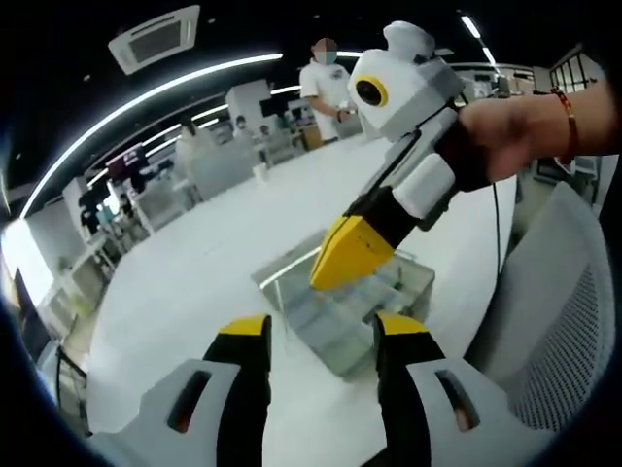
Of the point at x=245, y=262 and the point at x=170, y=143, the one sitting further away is the point at x=170, y=143.
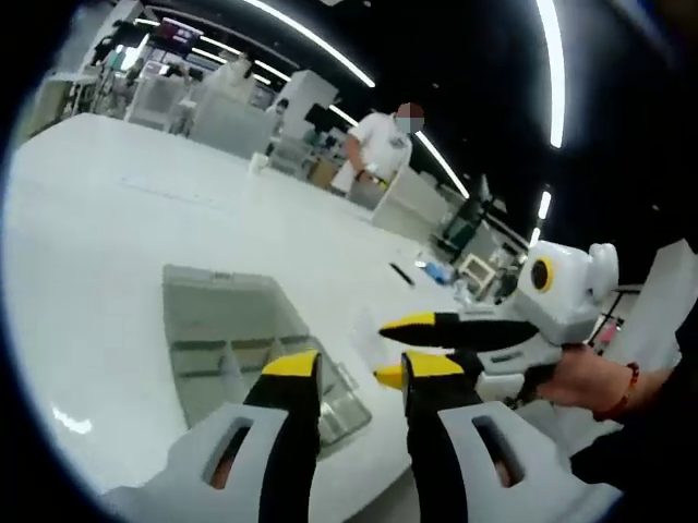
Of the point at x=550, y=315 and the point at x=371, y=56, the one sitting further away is the point at x=371, y=56.
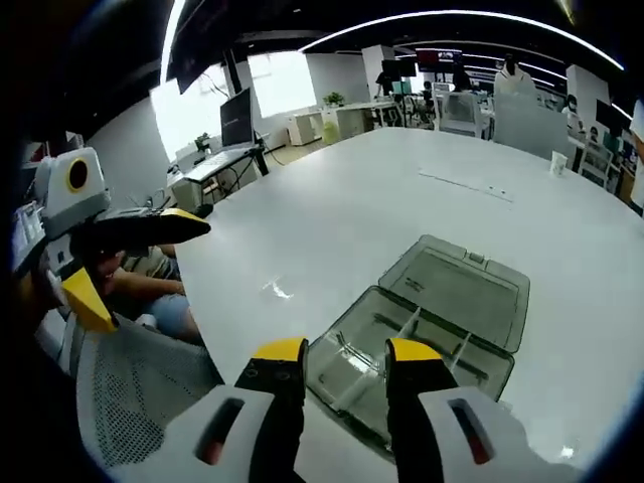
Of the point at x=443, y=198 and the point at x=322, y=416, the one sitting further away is the point at x=443, y=198.
